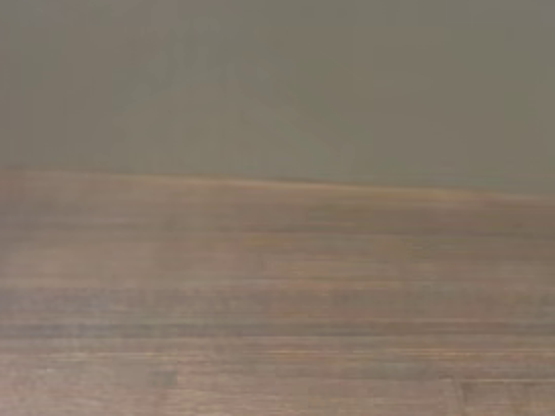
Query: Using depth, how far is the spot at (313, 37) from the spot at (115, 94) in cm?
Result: My estimate is 18.3 centimeters.
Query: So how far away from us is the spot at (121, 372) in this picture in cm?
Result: Close to 39.0 centimeters.
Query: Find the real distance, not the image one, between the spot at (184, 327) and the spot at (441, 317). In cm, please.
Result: Straight line: 16.8 centimeters.
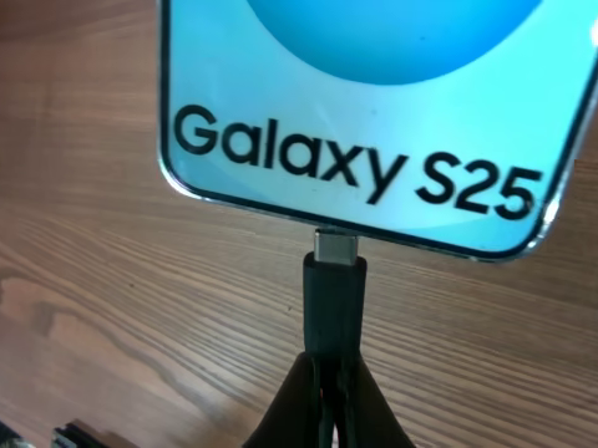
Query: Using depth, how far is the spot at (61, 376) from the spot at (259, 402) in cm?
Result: My estimate is 29.4 centimeters.
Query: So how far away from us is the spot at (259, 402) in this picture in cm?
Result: Close to 35.9 centimeters.
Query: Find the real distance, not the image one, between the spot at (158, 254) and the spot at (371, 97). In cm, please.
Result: Straight line: 40.5 centimeters.
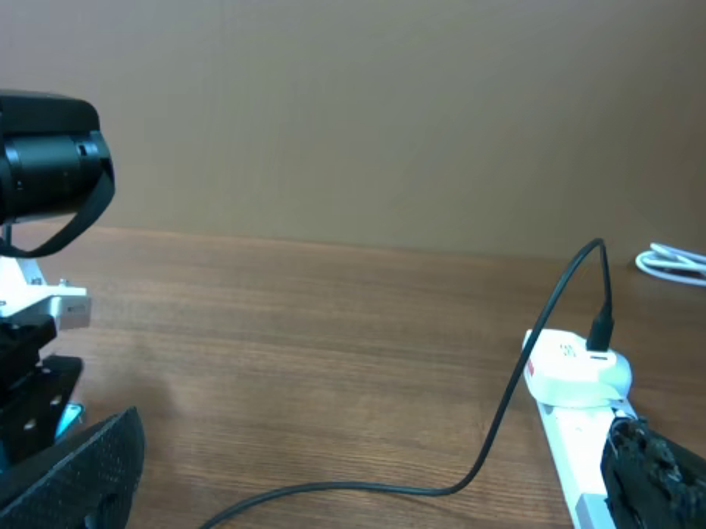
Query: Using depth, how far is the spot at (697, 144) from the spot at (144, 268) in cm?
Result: My estimate is 67.1 centimeters.
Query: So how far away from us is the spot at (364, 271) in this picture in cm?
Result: Close to 57.8 centimeters.
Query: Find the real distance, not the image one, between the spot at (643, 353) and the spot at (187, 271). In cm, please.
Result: Straight line: 49.0 centimeters.
